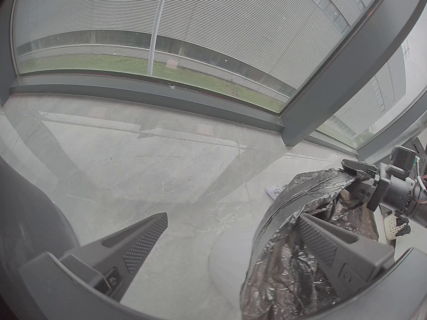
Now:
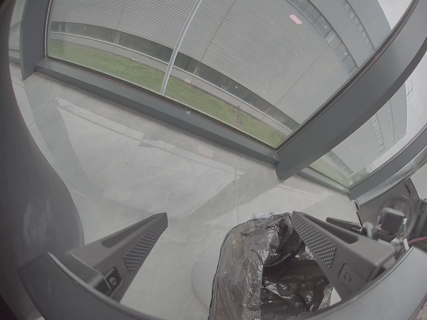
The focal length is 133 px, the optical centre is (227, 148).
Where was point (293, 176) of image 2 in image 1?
[301, 142]
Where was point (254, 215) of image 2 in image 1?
[266, 190]
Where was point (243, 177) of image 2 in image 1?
[248, 149]
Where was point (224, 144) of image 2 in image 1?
[220, 117]
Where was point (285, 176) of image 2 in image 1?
[292, 143]
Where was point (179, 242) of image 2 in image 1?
[185, 236]
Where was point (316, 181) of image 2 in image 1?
[324, 145]
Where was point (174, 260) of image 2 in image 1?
[183, 258]
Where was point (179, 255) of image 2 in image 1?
[188, 251]
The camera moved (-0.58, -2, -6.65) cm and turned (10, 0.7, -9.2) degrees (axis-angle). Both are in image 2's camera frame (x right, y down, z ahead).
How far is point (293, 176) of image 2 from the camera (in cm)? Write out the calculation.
In image 1: (301, 142)
Lens distortion: too large to triangulate
Depth ≈ 75.7 cm
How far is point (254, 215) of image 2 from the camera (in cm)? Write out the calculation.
In image 1: (266, 190)
Lens distortion: too large to triangulate
Depth ≈ 44.7 cm
